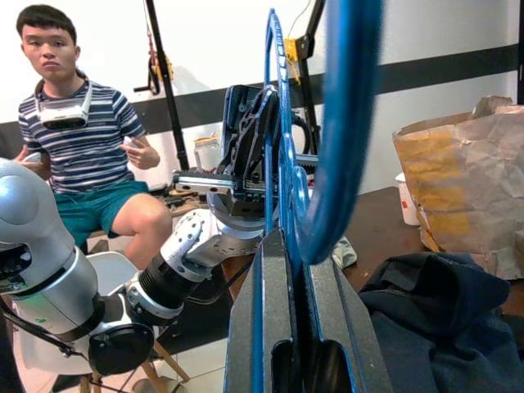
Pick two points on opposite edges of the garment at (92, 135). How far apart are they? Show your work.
Real span ≈ 37.5 cm
Edges: (28, 149), (141, 125)
Apparent span = √((141 − 28)² + (149 − 125)²) = 116 px
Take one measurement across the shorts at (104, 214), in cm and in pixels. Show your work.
Real span ≈ 16.4 cm
Edges: (100, 189), (109, 236)
Apparent span = √((109 − 100)² + (236 − 189)²) = 48 px
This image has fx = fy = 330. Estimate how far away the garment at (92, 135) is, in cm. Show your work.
Depth = focal length × real span ÷ apparent span = 330 × 37.5 ÷ 116 = 106.7 cm
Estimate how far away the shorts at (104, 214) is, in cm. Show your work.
Depth = focal length × real span ÷ apparent span = 330 × 16.4 ÷ 48 = 112.7 cm
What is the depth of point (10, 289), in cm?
27.7
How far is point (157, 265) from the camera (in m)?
0.35
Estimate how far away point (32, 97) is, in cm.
109.9
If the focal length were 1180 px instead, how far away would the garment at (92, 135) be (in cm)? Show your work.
Depth = focal length × real span ÷ apparent span = 1180 × 37.5 ÷ 116 = 381.5 cm
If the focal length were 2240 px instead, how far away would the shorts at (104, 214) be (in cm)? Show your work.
Depth = focal length × real span ÷ apparent span = 2240 × 16.4 ÷ 48 = 765.3 cm
